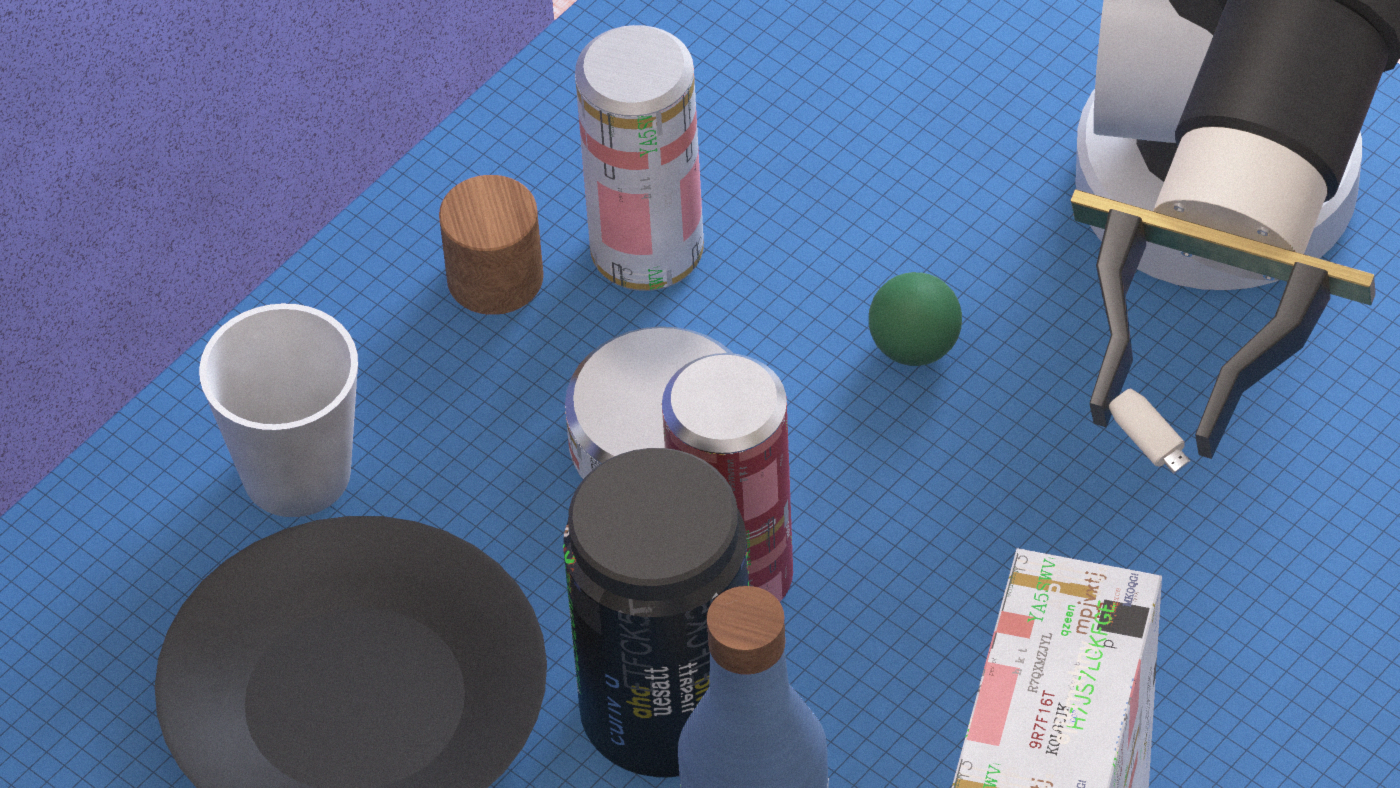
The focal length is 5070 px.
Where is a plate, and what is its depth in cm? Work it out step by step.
Location: (352, 662)
Edges: (160, 652), (545, 652)
Span in the image = 545 - 160 = 385 px
Actual span ≈ 16.9 cm
Depth = focal length × actual span / span in the image = 5070 × 16.9 / 385 = 222.6 cm
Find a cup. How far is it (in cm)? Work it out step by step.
Location: (285, 404)
Edges: (279, 304), (279, 515)
Span in the image = 515 - 304 = 211 px
Actual span ≈ 9.7 cm
Depth = focal length × actual span / span in the image = 5070 × 9.7 / 211 = 233.1 cm
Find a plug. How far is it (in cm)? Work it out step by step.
Location: (1149, 430)
Edges: (1118, 396), (1182, 468)
Span in the image = √((1182 - 1118)² + (468 - 396)²) = 96 px
Actual span ≈ 3.8 cm
Depth = focal length × actual span / span in the image = 5070 × 3.8 / 96 = 200.7 cm
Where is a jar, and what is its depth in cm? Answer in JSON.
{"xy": [647, 597], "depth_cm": 208.2}
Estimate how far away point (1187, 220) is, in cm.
196.7
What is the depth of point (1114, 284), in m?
1.957
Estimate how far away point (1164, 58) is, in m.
2.253
